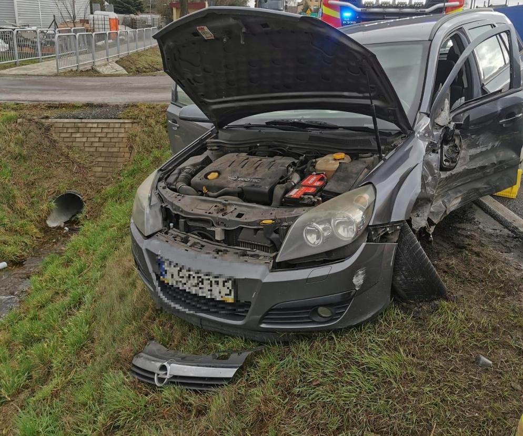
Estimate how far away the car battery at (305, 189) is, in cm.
265.0
